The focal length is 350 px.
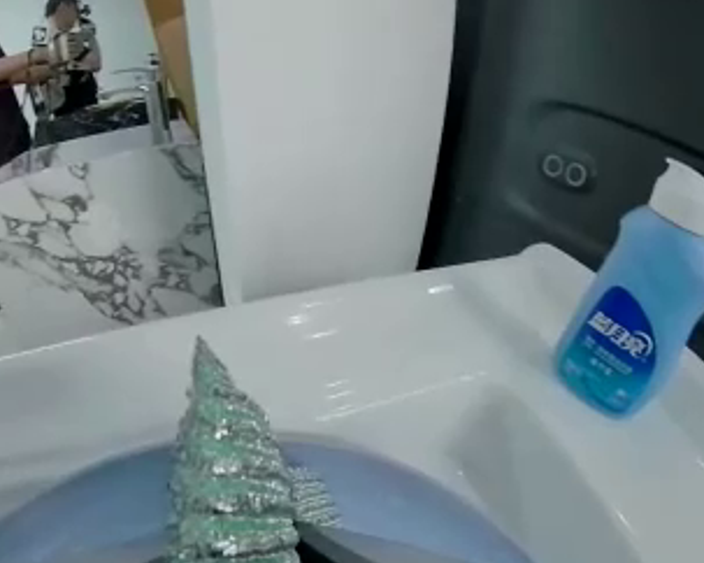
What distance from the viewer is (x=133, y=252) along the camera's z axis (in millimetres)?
569

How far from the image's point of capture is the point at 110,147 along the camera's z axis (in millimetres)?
702

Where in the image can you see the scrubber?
(231, 543)

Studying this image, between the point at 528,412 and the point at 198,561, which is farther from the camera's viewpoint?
the point at 528,412

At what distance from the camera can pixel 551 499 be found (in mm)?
134

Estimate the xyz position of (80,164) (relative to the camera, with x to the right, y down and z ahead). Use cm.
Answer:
(-42.3, -21.3, 46.2)

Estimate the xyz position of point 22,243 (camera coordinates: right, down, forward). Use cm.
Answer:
(-56.0, -9.7, 45.2)

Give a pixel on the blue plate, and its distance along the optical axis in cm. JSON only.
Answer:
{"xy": [444, 512], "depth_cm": 12.4}

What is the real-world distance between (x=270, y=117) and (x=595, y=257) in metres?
0.332

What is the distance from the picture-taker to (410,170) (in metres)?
0.403

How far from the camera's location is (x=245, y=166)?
31.5cm

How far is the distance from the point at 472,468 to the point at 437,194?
38.3cm

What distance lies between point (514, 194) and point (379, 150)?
0.153 meters

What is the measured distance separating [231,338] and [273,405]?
0.131ft

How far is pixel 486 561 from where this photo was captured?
12.0 cm

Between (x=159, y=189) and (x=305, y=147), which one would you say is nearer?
(x=305, y=147)

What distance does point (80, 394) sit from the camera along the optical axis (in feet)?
0.390

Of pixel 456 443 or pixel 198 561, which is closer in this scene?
pixel 198 561

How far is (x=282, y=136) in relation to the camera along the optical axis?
1.046 feet
